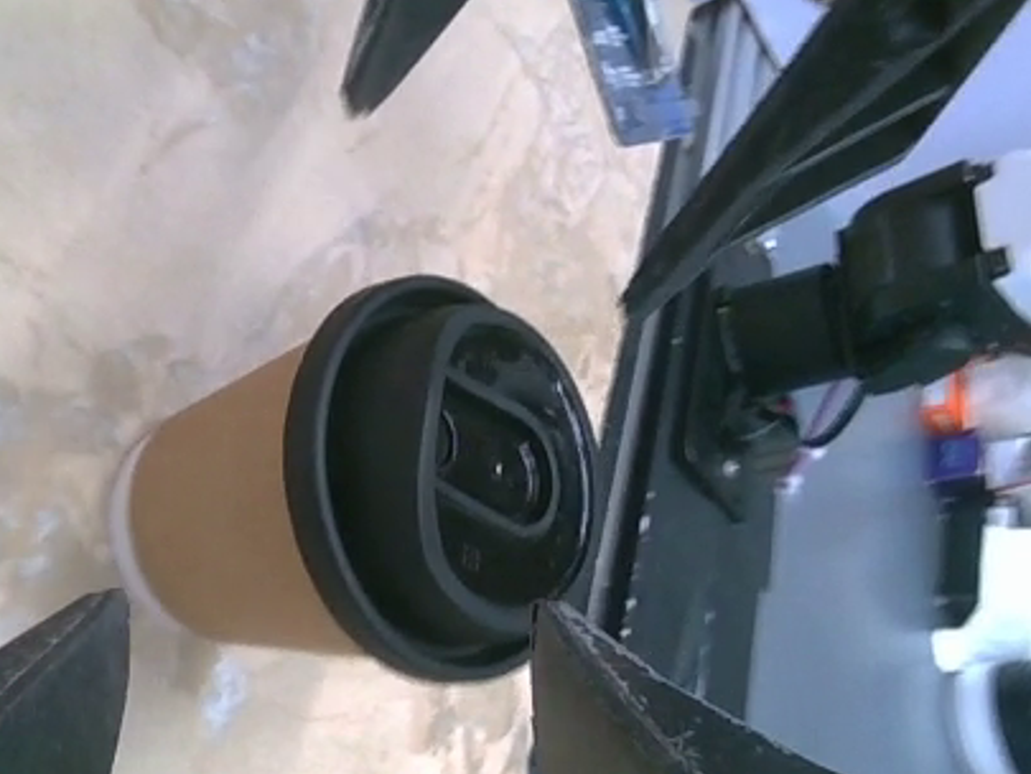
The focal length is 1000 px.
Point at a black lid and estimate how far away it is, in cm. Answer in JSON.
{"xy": [441, 490], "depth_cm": 19.4}
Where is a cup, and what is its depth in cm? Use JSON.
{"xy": [378, 495], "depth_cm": 18.9}
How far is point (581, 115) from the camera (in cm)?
50.0
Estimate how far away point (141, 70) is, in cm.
29.3
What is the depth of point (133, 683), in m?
0.255
